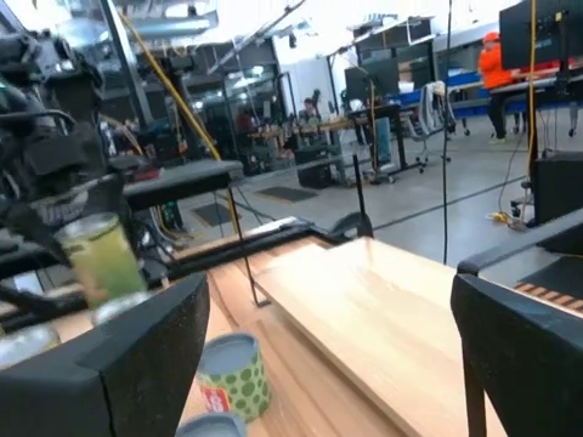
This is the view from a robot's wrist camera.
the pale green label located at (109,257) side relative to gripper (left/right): left
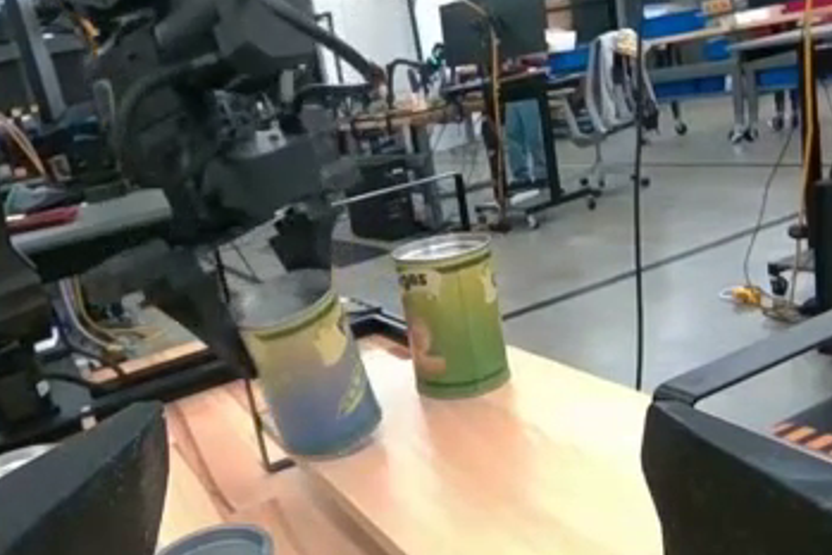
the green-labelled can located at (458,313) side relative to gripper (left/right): right
